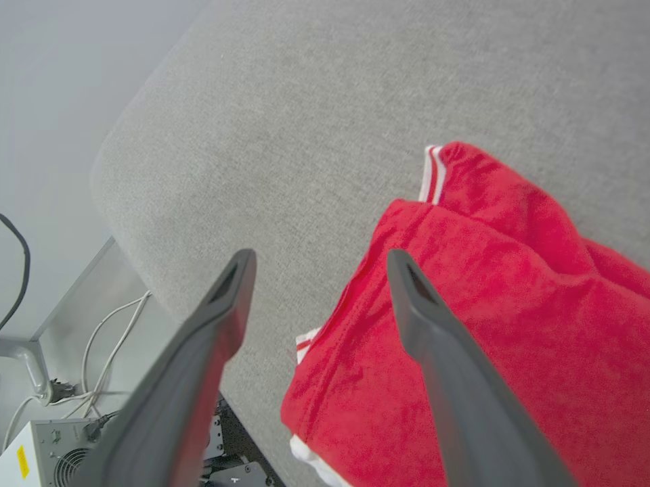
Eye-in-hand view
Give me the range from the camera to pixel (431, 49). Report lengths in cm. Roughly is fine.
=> about 24 cm
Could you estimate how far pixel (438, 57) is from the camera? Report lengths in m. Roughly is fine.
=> about 0.23 m
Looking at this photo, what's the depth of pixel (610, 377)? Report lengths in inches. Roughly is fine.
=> about 5 in
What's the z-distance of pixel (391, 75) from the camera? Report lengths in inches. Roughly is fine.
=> about 10 in
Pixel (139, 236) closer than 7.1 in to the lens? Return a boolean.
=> false
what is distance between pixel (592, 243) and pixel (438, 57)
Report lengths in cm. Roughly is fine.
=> about 16 cm
